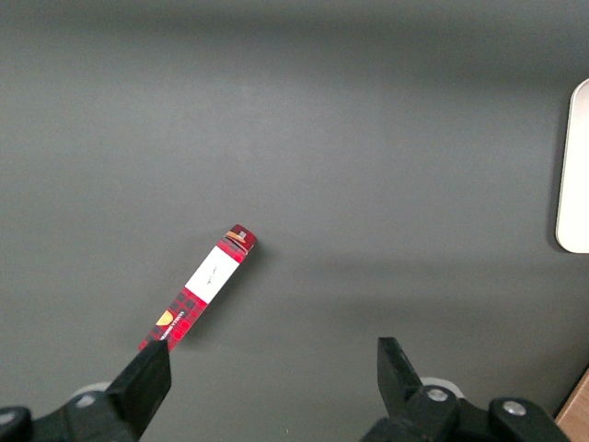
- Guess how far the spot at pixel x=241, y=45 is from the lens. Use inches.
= 20.4
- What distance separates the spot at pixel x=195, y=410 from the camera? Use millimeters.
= 599
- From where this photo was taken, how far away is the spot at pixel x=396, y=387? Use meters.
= 0.113
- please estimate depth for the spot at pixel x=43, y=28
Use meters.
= 0.513
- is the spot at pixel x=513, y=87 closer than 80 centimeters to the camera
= yes
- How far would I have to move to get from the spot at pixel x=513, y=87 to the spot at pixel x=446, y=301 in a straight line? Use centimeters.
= 33.9
